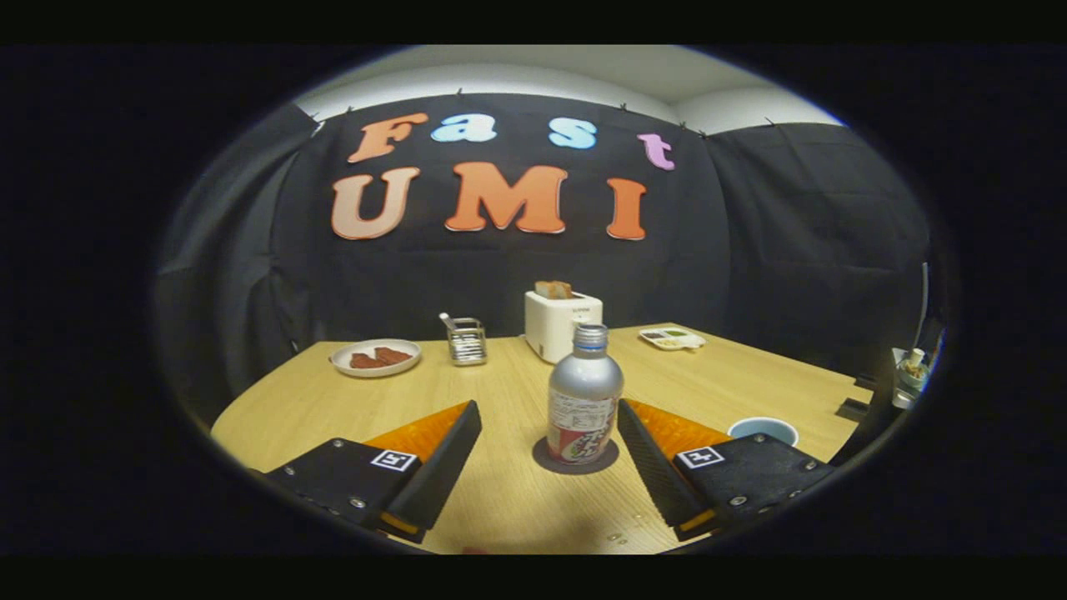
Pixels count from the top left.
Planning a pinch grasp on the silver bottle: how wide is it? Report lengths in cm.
5.8 cm.
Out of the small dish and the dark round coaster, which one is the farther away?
The small dish.
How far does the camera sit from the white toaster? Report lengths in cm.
46.3 cm.
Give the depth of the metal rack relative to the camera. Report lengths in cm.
46.8 cm.
